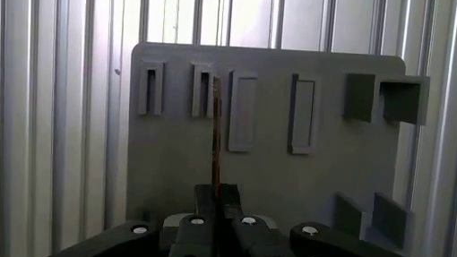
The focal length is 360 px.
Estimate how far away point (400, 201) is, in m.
0.28
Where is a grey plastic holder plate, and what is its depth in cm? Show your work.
Location: (292, 152)
Edge pixels: (129, 131), (396, 146)
Span in the image = √((396 - 129)² + (146 - 131)²) = 267 px
Actual span ≈ 20.5 cm
Depth = focal length × actual span / span in the image = 360 × 20.5 / 267 = 27.6 cm
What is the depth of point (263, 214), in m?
0.27
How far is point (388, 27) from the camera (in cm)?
27.0
